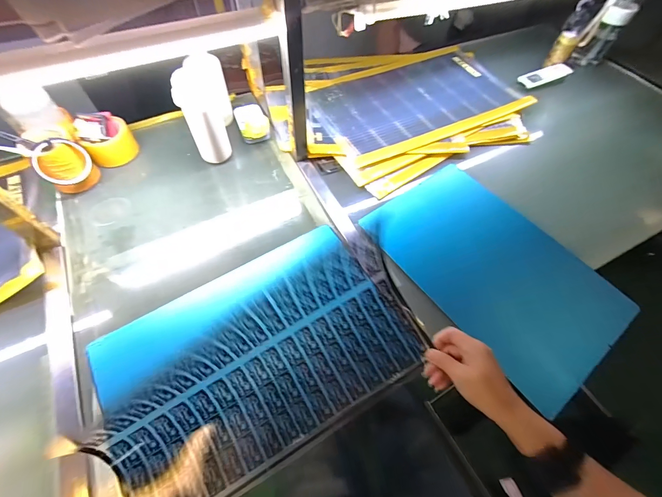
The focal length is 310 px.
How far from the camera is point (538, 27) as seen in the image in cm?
88.4

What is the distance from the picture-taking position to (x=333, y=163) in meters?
0.696

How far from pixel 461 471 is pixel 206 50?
1249 mm

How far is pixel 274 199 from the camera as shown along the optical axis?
65.4cm

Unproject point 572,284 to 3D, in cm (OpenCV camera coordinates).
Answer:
(49.8, 7.4, 63.5)

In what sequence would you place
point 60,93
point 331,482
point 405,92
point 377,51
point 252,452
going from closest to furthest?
point 252,452 → point 331,482 → point 60,93 → point 405,92 → point 377,51

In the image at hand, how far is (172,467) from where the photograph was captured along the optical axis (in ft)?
1.315

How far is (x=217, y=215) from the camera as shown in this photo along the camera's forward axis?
0.633 meters

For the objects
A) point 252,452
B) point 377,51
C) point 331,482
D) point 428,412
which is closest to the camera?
point 252,452

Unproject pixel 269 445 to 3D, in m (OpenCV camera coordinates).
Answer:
(-0.083, 0.264, 0.411)

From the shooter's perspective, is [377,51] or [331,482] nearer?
[331,482]

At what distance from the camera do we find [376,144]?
718 mm

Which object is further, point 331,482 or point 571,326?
point 571,326

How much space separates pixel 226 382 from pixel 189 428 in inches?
2.99

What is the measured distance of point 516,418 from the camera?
36.4 cm

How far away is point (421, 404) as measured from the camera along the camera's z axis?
0.976 metres

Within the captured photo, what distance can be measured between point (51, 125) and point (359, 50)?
1274 millimetres

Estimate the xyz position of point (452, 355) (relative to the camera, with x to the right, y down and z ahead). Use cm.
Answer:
(17.4, 15.3, 44.0)

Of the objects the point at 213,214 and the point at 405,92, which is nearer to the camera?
the point at 213,214

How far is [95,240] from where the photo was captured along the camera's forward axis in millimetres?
589

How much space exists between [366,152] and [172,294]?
496 mm

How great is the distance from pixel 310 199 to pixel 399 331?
1.089 ft

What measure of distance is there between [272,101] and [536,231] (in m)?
0.701
